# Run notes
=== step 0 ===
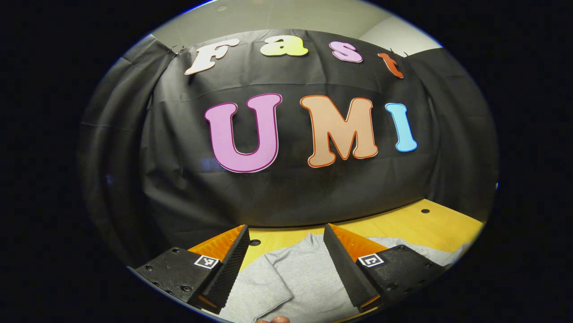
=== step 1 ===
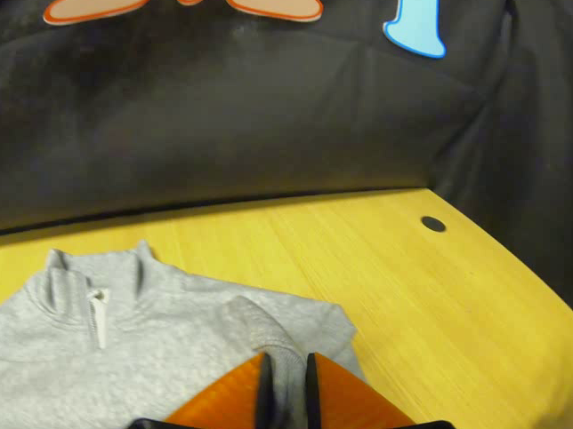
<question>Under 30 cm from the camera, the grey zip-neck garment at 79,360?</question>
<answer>Yes.</answer>
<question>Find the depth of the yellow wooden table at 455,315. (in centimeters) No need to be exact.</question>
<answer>31 cm.</answer>
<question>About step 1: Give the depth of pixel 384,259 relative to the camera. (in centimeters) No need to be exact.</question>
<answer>38 cm.</answer>
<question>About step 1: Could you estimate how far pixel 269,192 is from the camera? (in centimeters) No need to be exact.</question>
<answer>45 cm.</answer>
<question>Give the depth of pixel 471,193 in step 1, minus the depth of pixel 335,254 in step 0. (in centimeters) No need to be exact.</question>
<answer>52 cm.</answer>
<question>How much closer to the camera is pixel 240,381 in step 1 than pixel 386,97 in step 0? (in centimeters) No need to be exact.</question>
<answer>39 cm.</answer>
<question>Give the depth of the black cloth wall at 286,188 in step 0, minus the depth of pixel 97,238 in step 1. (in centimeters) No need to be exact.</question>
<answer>21 cm.</answer>
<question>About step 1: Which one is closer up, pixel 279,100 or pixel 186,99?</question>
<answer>Pixel 186,99.</answer>
